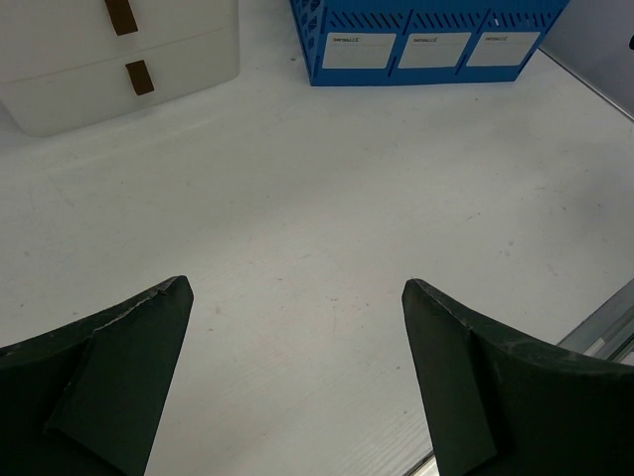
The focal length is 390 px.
Tell me the distance between the camera and the spot at pixel x=517, y=390. (in centimeters) No need to be exact. Tell me briefly.
Approximately 7 cm.

what's the gap in depth from the spot at pixel x=415, y=307 to the spot at pixel x=86, y=283
(in centimeters) No need to be exact. Tell me briefly.
22 cm more distance.

Report the depth value at the spot at pixel x=131, y=238. (in centimeters) No need to be exact. Answer in a sentence.
The spot at pixel x=131, y=238 sits about 39 cm away.

Looking at this photo, would you say the spot at pixel x=70, y=413 is nearer to the camera than the spot at pixel x=177, y=189? (Y/N)
Y

